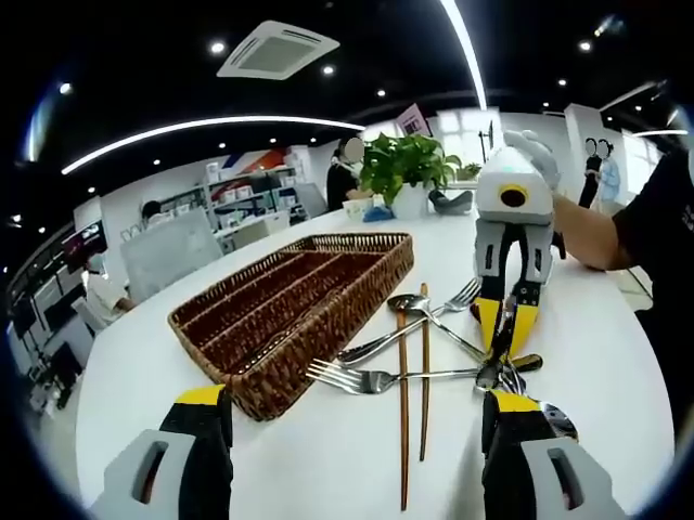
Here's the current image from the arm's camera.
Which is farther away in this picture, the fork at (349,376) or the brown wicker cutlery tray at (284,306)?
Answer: the brown wicker cutlery tray
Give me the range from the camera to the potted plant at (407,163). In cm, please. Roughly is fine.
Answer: 64 centimeters
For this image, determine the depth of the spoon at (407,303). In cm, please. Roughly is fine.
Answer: 26 centimeters
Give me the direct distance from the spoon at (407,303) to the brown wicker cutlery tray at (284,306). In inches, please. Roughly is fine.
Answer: 6 inches
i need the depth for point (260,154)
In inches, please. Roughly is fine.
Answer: 171 inches
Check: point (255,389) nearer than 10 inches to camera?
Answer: yep
